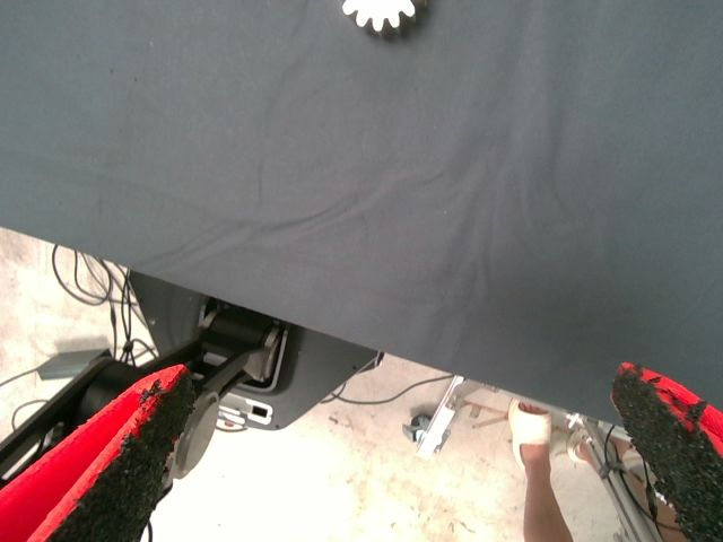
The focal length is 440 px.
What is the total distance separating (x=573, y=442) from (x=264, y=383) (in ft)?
3.00

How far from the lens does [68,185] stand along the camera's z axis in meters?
0.33

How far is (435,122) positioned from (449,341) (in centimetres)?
16.3

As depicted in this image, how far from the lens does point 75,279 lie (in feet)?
4.39

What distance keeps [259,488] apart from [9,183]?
143.0cm

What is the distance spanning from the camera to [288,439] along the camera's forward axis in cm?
143.0

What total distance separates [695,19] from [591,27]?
0.06 metres

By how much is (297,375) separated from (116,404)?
98.6cm

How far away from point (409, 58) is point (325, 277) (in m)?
0.16

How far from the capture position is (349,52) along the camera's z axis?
0.28m

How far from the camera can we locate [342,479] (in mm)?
1450

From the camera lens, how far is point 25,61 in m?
0.30

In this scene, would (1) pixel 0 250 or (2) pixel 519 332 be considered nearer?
(2) pixel 519 332

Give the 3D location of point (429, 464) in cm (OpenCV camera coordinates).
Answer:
(20.0, 65.0, 140.5)

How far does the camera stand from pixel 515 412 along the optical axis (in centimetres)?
125.9

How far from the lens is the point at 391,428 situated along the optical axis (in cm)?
138.4

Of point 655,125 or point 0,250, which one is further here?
point 0,250

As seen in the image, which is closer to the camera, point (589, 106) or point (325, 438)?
point (589, 106)

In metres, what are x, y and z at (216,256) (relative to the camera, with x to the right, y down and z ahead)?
(-0.117, -0.006, 0.334)

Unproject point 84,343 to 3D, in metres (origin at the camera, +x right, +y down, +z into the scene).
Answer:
(-0.918, 0.255, 1.387)

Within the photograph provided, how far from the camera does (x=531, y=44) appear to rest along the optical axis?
27.2cm

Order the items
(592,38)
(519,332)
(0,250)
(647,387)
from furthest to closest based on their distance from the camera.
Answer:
(0,250) → (519,332) → (592,38) → (647,387)

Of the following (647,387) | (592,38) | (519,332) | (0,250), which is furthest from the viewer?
(0,250)
